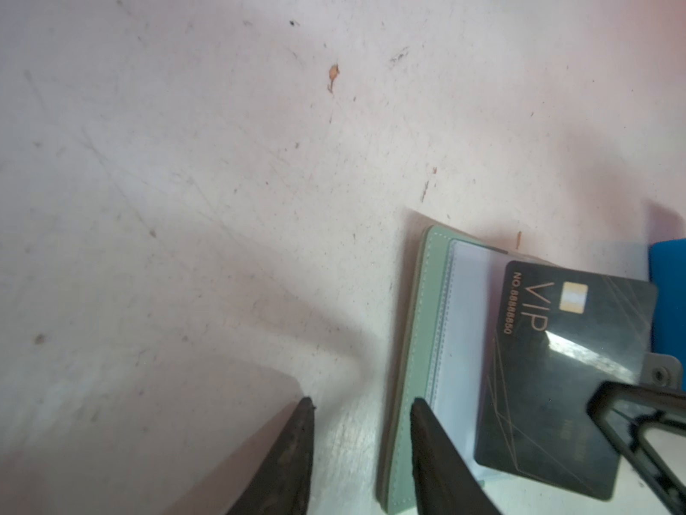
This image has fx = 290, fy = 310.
From the camera's point of view, which is nearer: the spot at (x=54, y=60) or the black VIP credit card at (x=572, y=356)? The spot at (x=54, y=60).
What's the depth to the spot at (x=461, y=127)? 0.134 meters.
How far does the camera sit from the spot at (x=83, y=48)? 0.078 meters.
Looking at this photo, what's the depth of the spot at (x=377, y=408)? 0.112 meters.
Can you tell if the spot at (x=308, y=136) is more than 0.059 meters away from the camera? Yep.
Distance from the black VIP credit card at (x=572, y=356) to the spot at (x=83, y=48)? 0.186 meters.
camera to the spot at (x=376, y=426) distance pls 0.111 meters.
What is the true 3D distance from the spot at (x=308, y=136) to the spot at (x=353, y=170)? 0.020 meters.
